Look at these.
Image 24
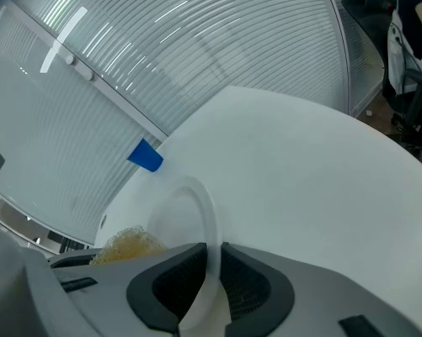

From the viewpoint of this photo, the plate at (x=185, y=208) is 15 cm away.
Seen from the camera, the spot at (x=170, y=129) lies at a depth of 47 cm.
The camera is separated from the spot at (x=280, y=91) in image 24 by 47 cm.
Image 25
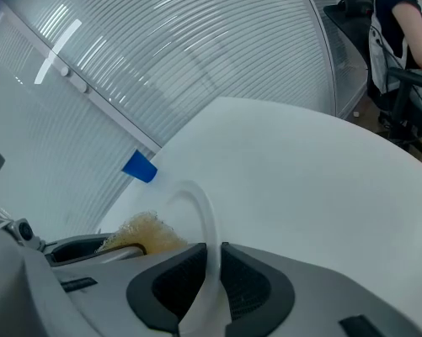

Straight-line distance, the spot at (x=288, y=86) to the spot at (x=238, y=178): 66 cm.
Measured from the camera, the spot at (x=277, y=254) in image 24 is 7 cm away.
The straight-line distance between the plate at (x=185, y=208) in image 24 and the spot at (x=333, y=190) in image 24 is 15 cm.
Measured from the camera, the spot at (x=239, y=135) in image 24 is 18 cm away.
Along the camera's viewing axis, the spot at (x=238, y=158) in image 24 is 16 cm out.
